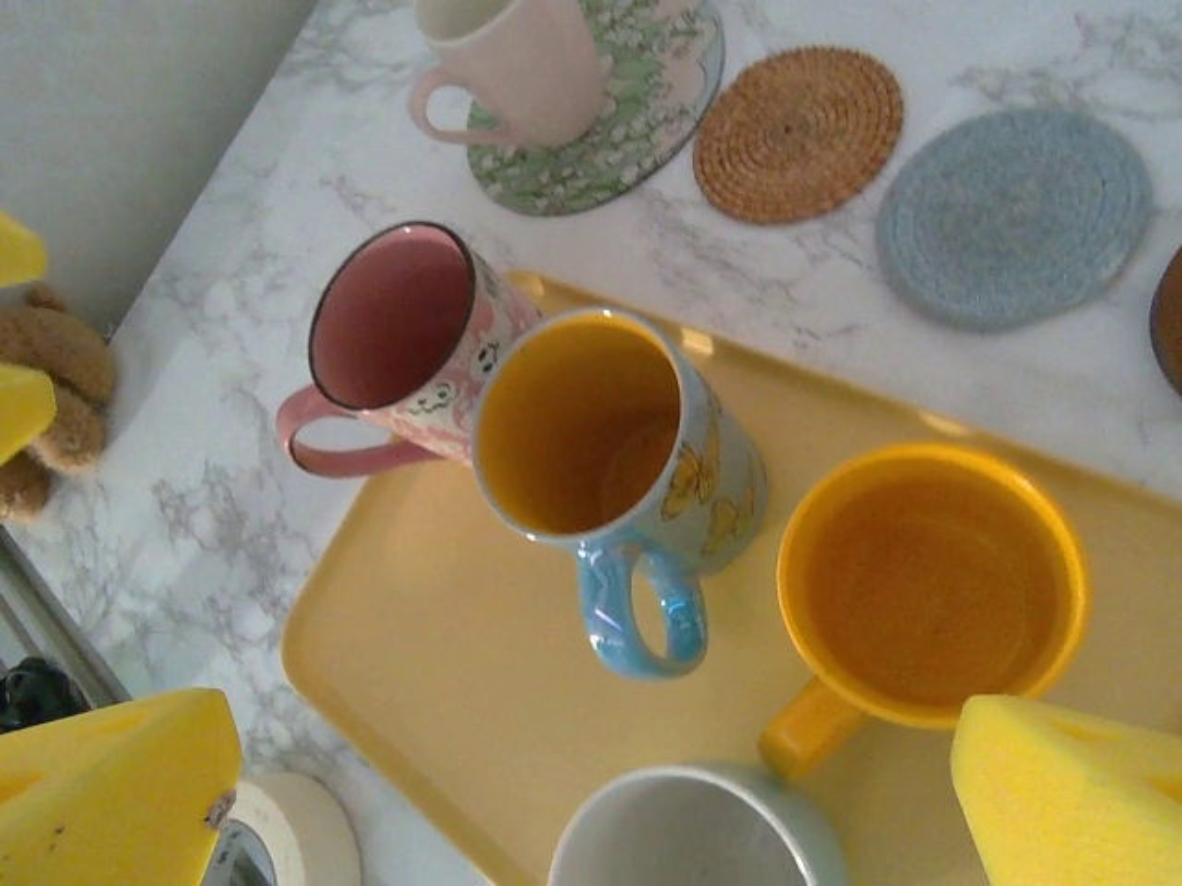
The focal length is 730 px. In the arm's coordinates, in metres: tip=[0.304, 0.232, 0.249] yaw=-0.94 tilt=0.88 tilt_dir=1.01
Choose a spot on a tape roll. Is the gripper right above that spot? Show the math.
Tape roll: at (298, 829)
Spot straight below the gripper: (800, 732)
Error right in the image ≈ -0.251 m
Error up in the image ≈ -0.046 m
Image right, in the arm's axes = (cos(yaw), sin(yaw)) = (cos(-0.94), sin(-0.94)) = (0.590, -0.808)
Image up, in the arm's axes = (-sin(yaw), cos(yaw)) = (0.808, 0.590)
Move = error right × image right + error up × image up = -0.251 × (0.590, -0.808) + (-0.046) × (0.808, 0.590) = (-0.185, 0.176) m
Target = tip + move = (0.304, 0.232) + (-0.185, 0.176) = (0.119, 0.408) m
Distance to move = √((-0.185)² + 0.176²) = 0.255 m
Lined up (within 0.02 m)? 0.255 ≥ 0.02, so no
